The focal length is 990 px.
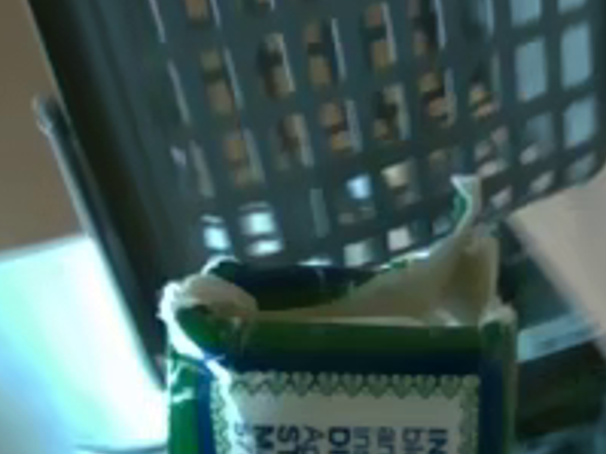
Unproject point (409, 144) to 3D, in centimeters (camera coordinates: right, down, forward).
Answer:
(4.8, -3.6, 44.9)

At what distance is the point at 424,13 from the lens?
42.4 cm

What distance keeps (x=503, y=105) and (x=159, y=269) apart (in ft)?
0.568

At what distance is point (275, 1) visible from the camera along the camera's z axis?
401 millimetres

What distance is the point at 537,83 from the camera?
1.498ft

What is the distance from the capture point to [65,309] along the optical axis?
2991 millimetres

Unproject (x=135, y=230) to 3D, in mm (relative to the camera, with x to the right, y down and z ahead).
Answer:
(-70, 2, 421)

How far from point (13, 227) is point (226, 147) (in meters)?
0.701

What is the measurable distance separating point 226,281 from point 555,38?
0.407m

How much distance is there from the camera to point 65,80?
388mm

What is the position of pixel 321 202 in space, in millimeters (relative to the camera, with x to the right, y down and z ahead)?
(9, -10, 445)

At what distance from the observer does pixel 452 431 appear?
0.064 m

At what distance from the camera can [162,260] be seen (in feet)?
1.413

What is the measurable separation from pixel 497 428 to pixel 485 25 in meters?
0.390

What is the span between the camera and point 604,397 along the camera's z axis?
603 millimetres

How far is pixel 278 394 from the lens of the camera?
6.4cm
